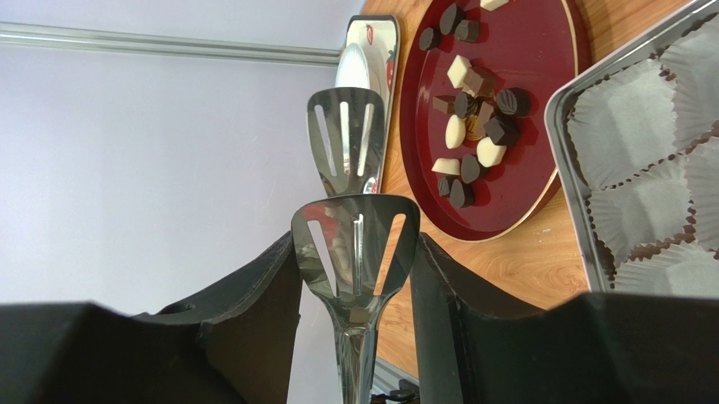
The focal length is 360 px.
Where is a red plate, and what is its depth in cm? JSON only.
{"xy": [530, 46], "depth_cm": 33.5}
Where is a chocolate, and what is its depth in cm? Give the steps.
Pixel: (513, 97)
Edge pixels: (513, 87), (513, 115)
Size in the image = 115 - 87 = 28 px
Actual size ≈ 2.7 cm
Depth = focal length × actual size / size in the image = 360 × 2.7 / 28 = 34.7 cm
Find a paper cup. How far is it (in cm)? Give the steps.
Pixel: (620, 124)
Edge pixels: (603, 81), (647, 165)
Size in the image = √((647 - 603)² + (165 - 81)²) = 95 px
Actual size ≈ 6.3 cm
Depth = focal length × actual size / size in the image = 360 × 6.3 / 95 = 23.9 cm
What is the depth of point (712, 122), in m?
0.189
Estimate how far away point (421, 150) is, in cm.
53.9
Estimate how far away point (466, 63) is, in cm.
40.5
